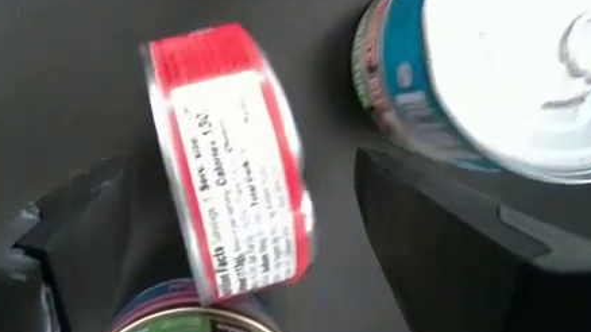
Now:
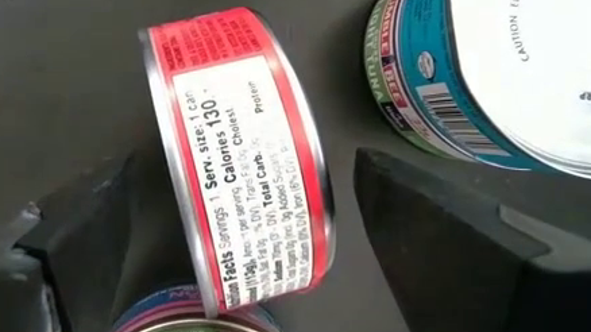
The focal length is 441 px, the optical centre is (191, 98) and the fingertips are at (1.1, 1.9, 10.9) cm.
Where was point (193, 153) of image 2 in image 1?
[188, 159]
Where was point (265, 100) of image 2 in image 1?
[253, 112]
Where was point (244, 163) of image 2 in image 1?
[234, 168]
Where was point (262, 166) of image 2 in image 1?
[249, 171]
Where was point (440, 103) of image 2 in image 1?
[416, 110]
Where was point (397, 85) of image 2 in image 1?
[380, 92]
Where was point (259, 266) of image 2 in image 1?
[248, 259]
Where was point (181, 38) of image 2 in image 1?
[179, 54]
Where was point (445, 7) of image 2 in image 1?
[421, 24]
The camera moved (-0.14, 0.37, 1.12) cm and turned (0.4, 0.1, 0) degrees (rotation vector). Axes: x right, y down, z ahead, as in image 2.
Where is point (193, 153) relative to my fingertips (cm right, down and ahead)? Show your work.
In image 1: (188, 159)
Lens distortion: small
With the camera's turn undone = (188, 159) rotated by (-0.4, -0.1, 0) degrees = (187, 162)
Disparity in y = 162 − 153 = 9 px, too small to triangulate
Depth by eye ≈ 9.3 cm
Right of the camera = (x − centre x) × depth / focal length = (193 − 191) × 9.3 / 441 = 0.0 cm
Down from the camera = (y − centre y) × depth / focal length = (153 − 98) × 9.3 / 441 = 1.2 cm
From the fingertips = (right, down, depth) − fingertips = (0.0, 1.2, 9.3) − (1.1, 1.9, 10.9) = (-1.1, -0.7, -1.6) cm
Between the fingers? maybe
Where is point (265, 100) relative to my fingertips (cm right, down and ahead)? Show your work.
In image 1: (253, 112)
Lens distortion: small
With the camera's turn undone = (253, 112) rotated by (-0.4, -0.1, 0) degrees = (252, 115)
Disparity in y = 115 − 100 = 15 px
Pixels from centre = 115 − 98 = 17 px
Depth = (focal length × move down − pixels from centre × move ahead) / disparity = (441 × 0.37 − 17 × 1.12) / 15 = (163.17 − 19.04) / 15 = 144.13 / 15 = 9.6 cm
Right of the camera = (x − centre x) × depth / focal length = (265 − 191) × 9.6 / 441 = 1.6 cm
Down from the camera = (y − centre y) × depth / focal length = (100 − 98) × 9.6 / 441 = 0.0 cm
From the fingertips = (right, down, depth) − fingertips = (1.6, 0.0, 9.6) − (1.1, 1.9, 10.9) = (0.5, -1.9, -1.3) cm
Between the fingers? no
